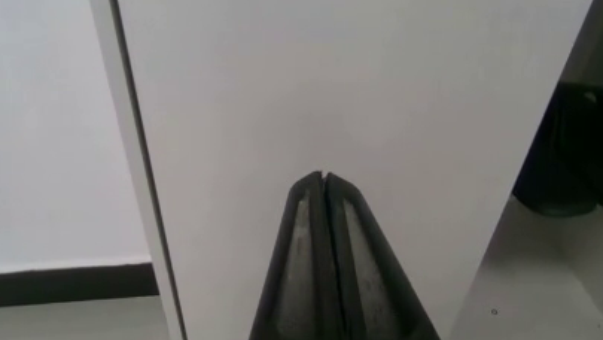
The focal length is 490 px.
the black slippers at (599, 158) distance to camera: 440mm
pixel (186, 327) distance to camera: 347mm
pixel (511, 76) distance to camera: 263mm
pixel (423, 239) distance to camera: 333mm
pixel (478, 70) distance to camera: 257mm
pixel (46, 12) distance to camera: 464mm
